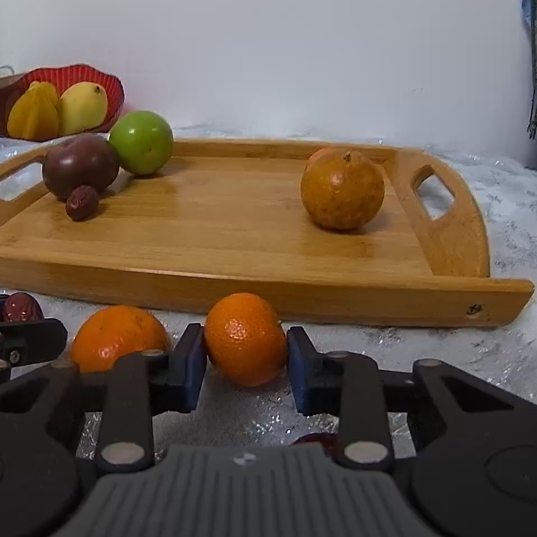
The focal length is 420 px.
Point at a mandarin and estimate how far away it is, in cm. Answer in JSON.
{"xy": [245, 339], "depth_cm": 12.8}
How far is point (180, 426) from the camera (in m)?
0.14
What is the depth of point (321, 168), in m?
0.25
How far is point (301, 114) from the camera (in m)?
0.69
